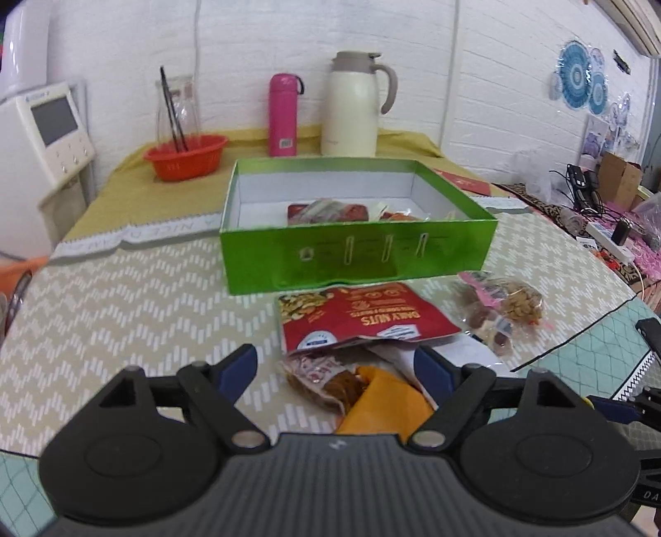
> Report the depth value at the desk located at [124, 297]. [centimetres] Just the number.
26
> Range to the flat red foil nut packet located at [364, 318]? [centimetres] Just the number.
23
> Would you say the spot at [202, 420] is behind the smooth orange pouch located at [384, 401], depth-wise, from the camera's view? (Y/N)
N
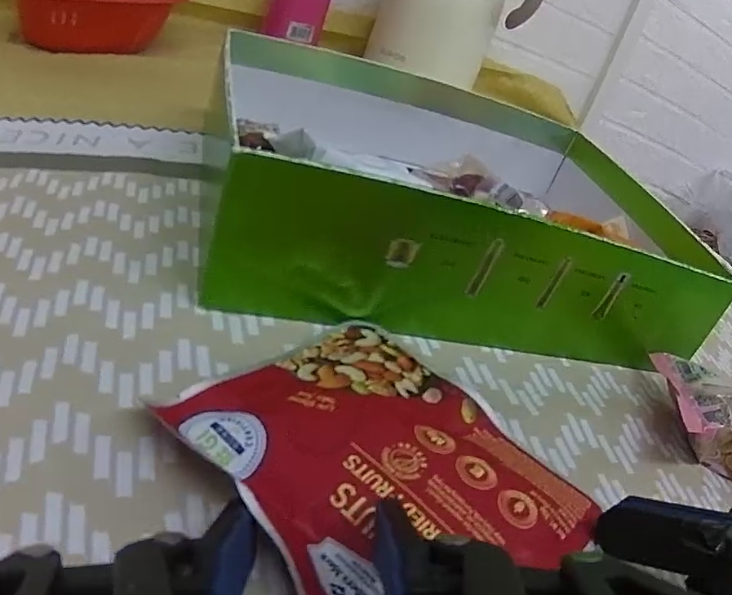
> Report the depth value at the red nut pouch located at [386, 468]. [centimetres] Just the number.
18
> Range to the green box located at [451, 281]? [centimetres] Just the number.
25
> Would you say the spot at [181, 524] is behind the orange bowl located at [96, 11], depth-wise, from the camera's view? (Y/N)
N
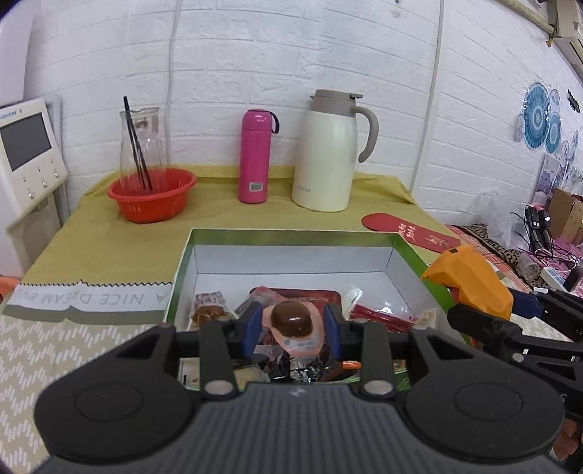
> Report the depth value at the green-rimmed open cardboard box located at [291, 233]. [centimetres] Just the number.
34
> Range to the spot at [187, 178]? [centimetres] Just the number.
51
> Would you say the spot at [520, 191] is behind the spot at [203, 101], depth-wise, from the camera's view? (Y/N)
Y
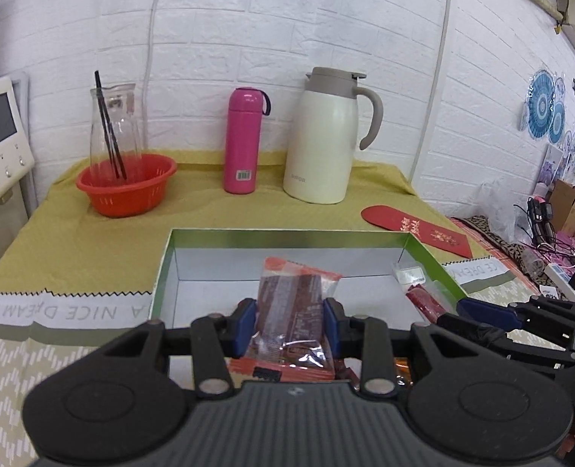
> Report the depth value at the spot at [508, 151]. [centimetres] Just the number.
78
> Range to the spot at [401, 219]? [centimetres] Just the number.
52
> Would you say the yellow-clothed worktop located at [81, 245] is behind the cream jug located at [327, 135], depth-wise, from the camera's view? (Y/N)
N
